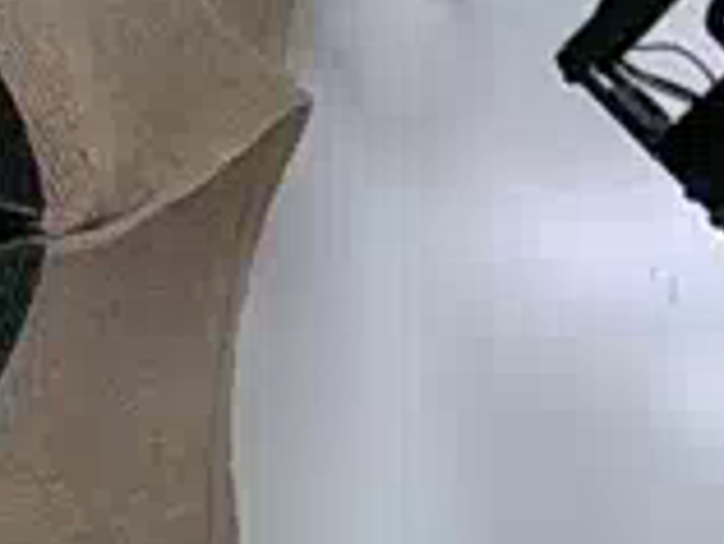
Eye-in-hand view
**Question:** Using depth, how far is the towel seen at (117, 440) from pixel (163, 541)?
A: 3cm
B: 2cm
C: 1cm
**Answer:** A: 3cm

**Question:** Which is nearer in depth, the towel seen at (117, 440) or pixel (477, 232)?
A: pixel (477, 232)
B: the towel seen at (117, 440)
**Answer:** B: the towel seen at (117, 440)

**Question:** Compute the depth of pixel (592, 518) in camera coordinates.
A: 52cm
B: 5cm
C: 24cm
D: 11cm
**Answer:** A: 52cm

**Question:** In this picture, how far from the camera is pixel (71, 541)?
A: 27cm
B: 14cm
**Answer:** A: 27cm

